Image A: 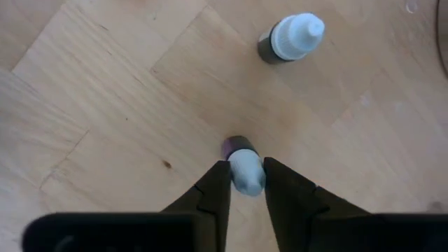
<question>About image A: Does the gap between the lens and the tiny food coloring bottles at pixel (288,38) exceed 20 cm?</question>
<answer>no</answer>
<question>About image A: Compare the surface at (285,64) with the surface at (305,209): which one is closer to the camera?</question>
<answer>the surface at (305,209)</answer>
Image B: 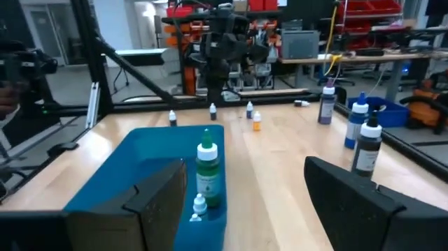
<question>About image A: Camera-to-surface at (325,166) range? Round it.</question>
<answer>14 cm</answer>
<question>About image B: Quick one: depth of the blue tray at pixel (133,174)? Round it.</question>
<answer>42 cm</answer>
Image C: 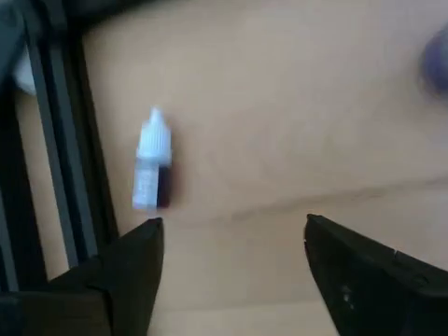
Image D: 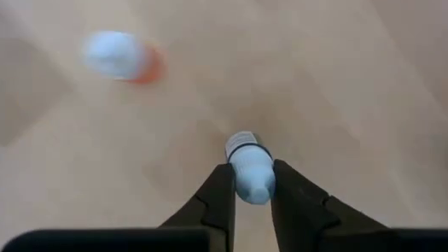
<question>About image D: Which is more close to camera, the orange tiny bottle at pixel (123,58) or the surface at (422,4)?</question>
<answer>the orange tiny bottle at pixel (123,58)</answer>
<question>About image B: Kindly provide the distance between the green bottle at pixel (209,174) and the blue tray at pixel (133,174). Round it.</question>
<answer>19 cm</answer>
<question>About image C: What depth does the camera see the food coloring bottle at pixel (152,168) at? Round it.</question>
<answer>15 cm</answer>
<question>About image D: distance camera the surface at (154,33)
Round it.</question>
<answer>13 cm</answer>
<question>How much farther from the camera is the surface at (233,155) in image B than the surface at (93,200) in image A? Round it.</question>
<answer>34 cm</answer>
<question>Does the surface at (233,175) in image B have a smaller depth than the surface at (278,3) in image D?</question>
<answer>no</answer>
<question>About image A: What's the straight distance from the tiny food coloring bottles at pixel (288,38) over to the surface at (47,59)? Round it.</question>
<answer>12 cm</answer>
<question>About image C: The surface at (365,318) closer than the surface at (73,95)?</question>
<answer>yes</answer>
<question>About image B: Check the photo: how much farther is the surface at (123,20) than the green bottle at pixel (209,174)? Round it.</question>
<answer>380 cm</answer>
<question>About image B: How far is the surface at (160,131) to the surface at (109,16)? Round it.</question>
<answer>458 cm</answer>
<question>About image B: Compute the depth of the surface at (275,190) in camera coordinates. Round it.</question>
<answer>37 cm</answer>
